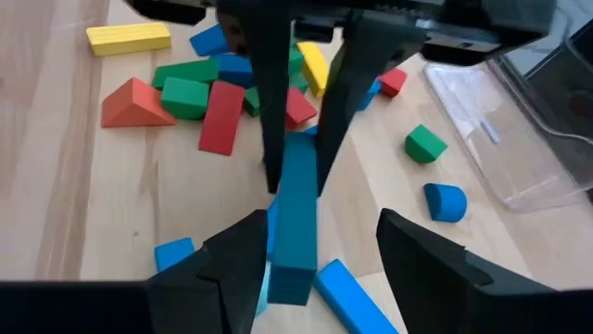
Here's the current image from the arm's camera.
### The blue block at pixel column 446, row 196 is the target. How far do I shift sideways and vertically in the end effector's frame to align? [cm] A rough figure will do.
13 cm to the right; 7 cm down

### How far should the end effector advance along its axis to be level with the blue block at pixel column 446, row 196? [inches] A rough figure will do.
6 in

